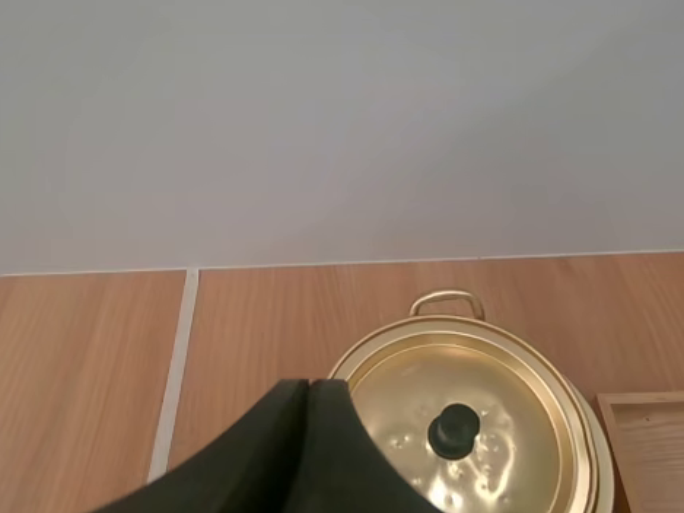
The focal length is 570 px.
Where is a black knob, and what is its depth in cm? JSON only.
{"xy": [454, 429], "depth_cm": 31.5}
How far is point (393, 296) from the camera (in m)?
0.500
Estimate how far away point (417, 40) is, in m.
0.351
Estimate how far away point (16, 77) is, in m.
0.359
